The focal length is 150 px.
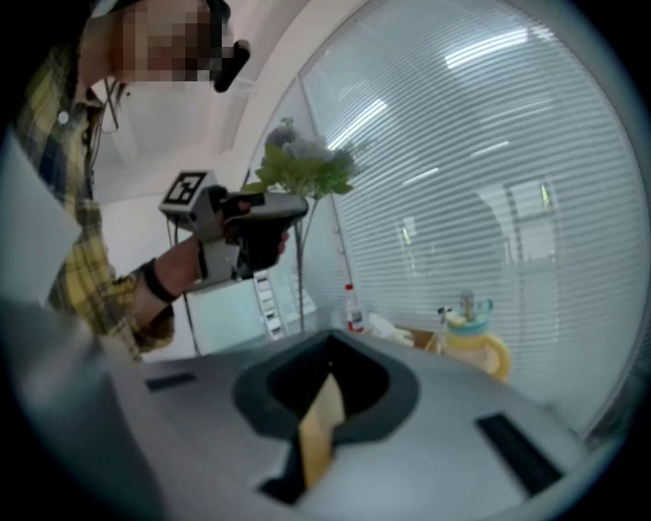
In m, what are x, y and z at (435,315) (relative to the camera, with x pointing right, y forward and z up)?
(0.350, 0.421, -0.194)

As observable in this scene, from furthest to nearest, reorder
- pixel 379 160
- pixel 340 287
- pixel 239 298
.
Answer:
pixel 239 298
pixel 340 287
pixel 379 160

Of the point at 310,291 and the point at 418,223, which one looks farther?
the point at 310,291

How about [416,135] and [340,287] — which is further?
[340,287]

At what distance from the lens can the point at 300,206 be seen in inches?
7.47

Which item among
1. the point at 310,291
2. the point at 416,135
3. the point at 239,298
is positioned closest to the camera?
the point at 416,135

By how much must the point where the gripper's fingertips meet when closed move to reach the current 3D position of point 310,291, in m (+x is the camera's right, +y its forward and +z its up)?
(-0.105, 0.851, -0.171)

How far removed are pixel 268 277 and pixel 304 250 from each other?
0.822m

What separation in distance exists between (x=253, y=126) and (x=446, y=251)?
2.145m

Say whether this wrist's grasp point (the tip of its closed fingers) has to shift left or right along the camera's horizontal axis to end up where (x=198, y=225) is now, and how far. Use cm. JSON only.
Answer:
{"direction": "left", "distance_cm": 13.5}

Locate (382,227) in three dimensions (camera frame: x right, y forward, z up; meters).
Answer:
(0.197, 0.531, 0.105)

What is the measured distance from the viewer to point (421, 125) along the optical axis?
34.5 centimetres

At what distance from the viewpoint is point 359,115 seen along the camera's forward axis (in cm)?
49.3

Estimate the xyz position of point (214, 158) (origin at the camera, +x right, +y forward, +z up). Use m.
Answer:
(-2.130, 2.176, 1.834)

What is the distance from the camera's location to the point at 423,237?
16.87 inches

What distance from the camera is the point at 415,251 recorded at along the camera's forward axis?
0.456m

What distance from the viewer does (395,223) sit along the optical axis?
1.621 feet

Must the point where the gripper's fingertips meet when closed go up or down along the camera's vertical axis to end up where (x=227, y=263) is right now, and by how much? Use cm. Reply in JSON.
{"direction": "up", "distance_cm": 4.5}

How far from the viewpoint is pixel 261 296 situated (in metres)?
2.329

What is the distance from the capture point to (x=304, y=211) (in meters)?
0.197

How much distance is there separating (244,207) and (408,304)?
55.5 centimetres

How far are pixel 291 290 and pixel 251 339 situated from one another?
1645mm

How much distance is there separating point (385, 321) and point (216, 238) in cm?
50.4

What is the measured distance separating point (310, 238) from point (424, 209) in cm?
60.2

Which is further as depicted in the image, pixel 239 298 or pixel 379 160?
pixel 239 298

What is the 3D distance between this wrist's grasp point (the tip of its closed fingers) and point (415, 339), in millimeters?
447

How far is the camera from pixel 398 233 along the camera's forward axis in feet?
1.612
